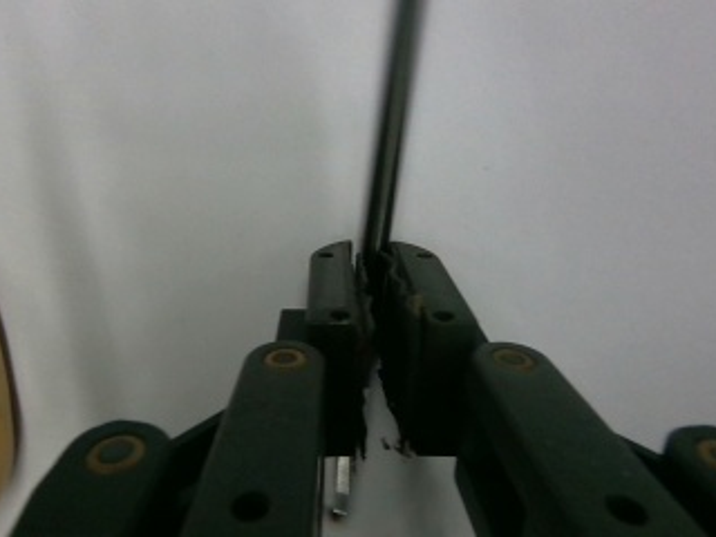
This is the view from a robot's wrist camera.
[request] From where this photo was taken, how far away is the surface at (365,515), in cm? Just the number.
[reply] 11.4
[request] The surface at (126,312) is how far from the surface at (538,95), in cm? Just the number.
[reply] 10.5
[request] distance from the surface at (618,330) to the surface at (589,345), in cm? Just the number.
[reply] 0.7
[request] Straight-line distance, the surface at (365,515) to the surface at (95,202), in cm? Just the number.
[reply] 9.8
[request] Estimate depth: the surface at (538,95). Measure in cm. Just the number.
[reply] 10.3
